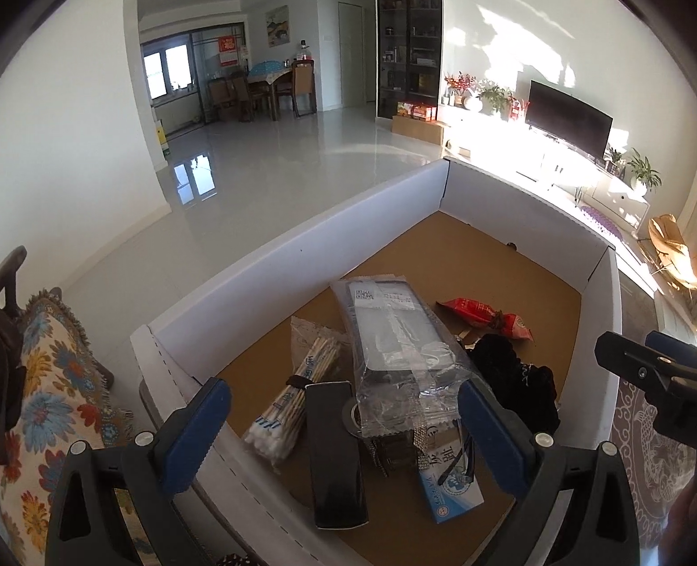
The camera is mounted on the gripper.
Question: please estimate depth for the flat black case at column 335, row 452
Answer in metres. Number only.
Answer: 0.162

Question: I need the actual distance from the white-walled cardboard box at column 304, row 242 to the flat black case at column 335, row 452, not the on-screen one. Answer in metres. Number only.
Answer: 0.190

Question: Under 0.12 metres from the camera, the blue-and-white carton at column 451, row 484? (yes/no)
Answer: No.

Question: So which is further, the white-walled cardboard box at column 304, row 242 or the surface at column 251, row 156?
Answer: surface at column 251, row 156

